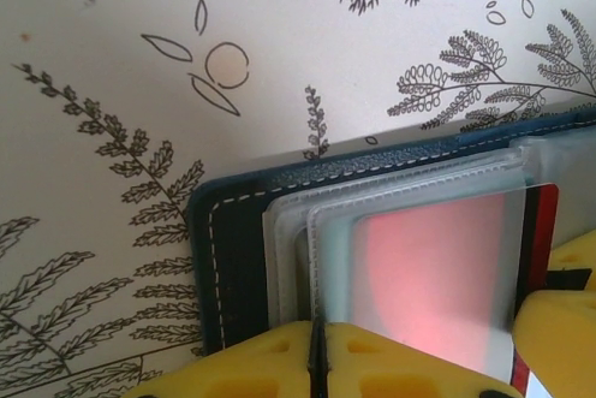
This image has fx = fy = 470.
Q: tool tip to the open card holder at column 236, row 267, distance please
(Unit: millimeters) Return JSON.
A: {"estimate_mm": 26}
